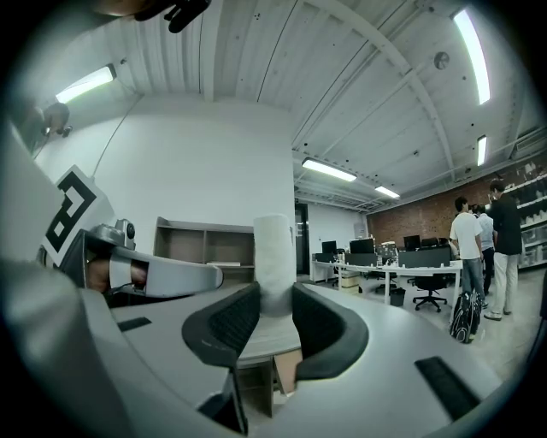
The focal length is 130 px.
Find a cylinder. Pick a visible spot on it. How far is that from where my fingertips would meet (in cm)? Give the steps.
Where the fingertips would meet: at (268, 279), depth ≈ 10.7 cm
Cylinder: at (273, 253), depth ≈ 10.2 cm
Ahead = object depth - fingertip depth = 10.2 - 10.7 = -0.5 cm
Right of the fingertips ≈ 0.5 cm
Down from the fingertips ≈ -2.5 cm
Straight-line distance = √(ahead² + right² + down²) = √((-0.5)² + 0.5² + (-2.5)²) = 2.6 cm
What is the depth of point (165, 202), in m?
0.759
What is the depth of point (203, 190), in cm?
87.3
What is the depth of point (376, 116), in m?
1.302
